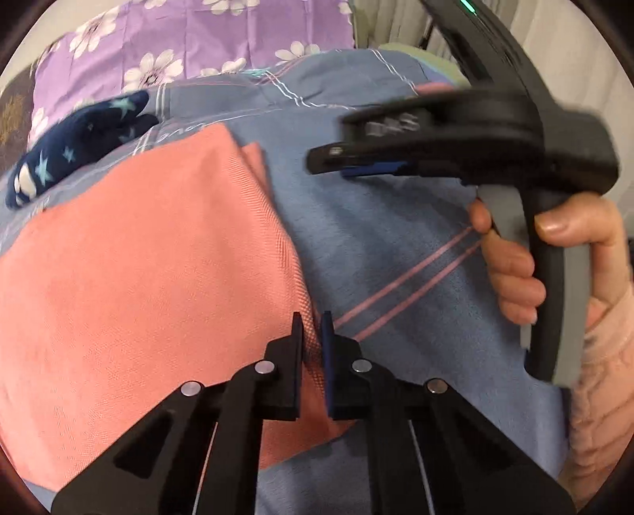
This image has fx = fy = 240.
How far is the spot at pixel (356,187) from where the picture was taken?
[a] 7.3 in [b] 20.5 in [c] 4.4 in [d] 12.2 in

a

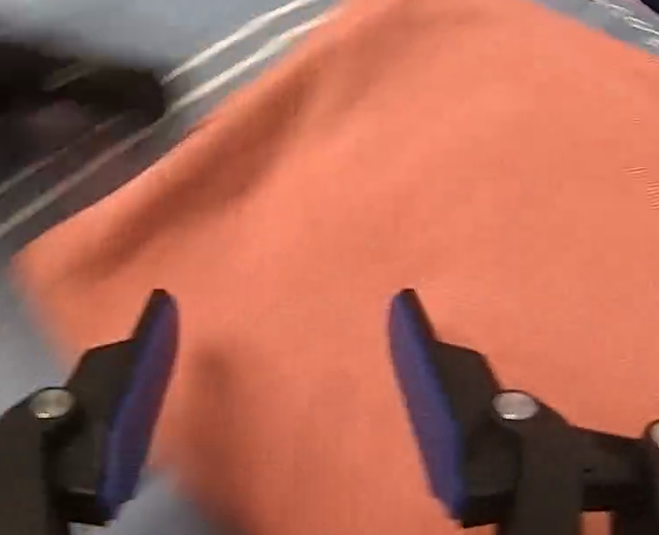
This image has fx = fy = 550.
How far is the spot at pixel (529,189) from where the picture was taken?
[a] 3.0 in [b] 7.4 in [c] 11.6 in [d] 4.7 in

b

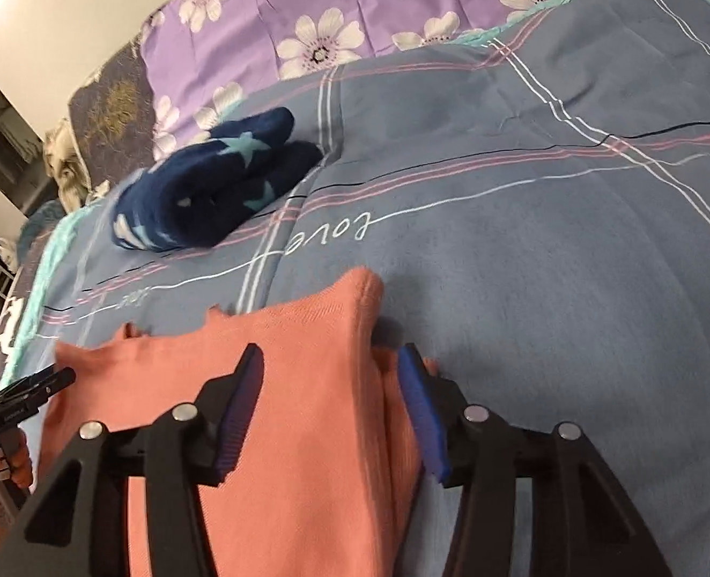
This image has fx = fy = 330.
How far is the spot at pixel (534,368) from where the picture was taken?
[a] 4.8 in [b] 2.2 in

a

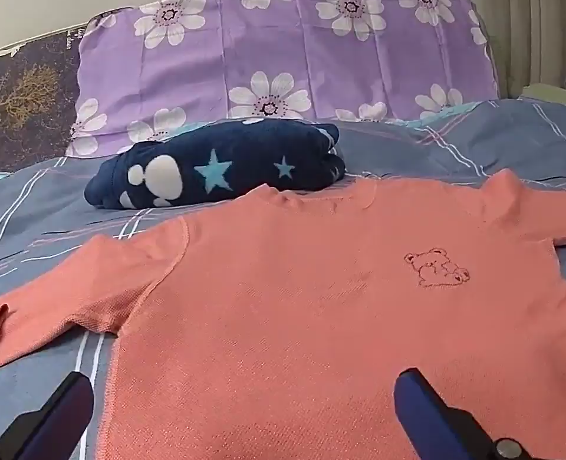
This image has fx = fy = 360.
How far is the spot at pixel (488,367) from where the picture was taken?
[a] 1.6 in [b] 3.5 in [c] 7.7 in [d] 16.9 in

c

